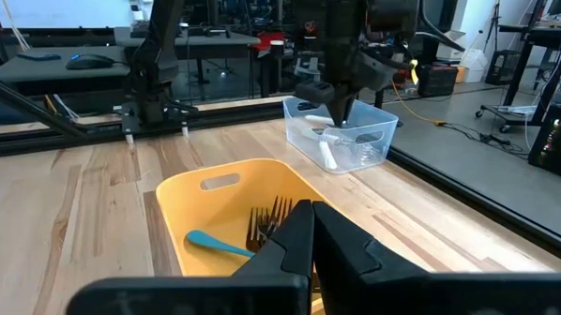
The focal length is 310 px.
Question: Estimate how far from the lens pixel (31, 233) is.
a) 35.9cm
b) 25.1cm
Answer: a)

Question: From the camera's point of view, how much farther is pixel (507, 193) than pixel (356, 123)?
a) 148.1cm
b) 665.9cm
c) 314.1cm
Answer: a)

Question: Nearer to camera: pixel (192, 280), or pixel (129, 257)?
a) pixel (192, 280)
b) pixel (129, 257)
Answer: a)

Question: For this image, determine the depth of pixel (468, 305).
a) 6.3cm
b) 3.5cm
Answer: b)

